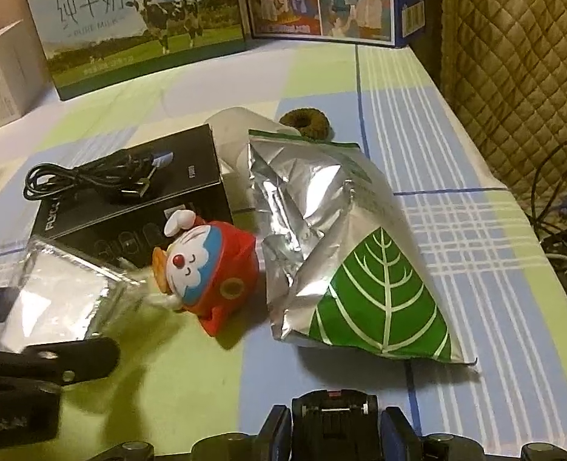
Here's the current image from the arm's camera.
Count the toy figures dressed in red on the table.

There is one toy figure dressed in red.

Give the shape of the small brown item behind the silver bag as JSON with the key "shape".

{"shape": "ring"}

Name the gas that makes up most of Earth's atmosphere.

Nitrogen

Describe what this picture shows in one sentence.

Black gripper parts reach over a table with a checked cloth, which holds a silver and green bag, a small red toy figure, a black box with a coiled cable on it, and some cartons at the back.

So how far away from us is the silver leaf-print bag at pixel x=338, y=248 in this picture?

19.9 centimetres

